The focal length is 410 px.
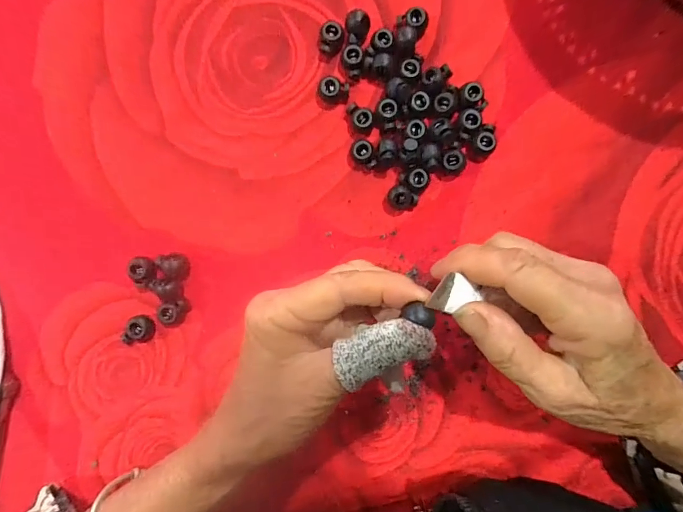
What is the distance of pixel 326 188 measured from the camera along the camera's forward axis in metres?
0.264

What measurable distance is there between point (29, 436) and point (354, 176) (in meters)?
0.262

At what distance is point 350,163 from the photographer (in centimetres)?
26.2

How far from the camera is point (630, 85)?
24.6 centimetres

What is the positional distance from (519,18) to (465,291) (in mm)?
189

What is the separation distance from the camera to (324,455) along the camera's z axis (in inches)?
10.39

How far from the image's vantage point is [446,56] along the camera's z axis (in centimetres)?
25.4

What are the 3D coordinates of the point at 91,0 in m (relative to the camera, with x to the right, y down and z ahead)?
(-0.151, -0.156, 0.258)

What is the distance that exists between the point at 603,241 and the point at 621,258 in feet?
0.051

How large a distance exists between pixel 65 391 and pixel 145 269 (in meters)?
0.094

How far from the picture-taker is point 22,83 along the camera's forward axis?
26.1 cm

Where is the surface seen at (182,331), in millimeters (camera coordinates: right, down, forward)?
(-102, 49, 268)

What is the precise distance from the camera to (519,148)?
0.841ft

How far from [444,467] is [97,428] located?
8.69 inches

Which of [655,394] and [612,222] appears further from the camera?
[612,222]

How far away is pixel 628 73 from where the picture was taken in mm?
248

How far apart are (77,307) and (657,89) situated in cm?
39.5

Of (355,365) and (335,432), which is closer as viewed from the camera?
(355,365)

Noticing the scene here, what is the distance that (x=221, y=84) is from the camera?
25.9 cm

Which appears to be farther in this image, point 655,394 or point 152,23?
point 152,23

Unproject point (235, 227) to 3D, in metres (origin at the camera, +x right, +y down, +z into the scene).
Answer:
(-0.067, -0.018, 0.265)
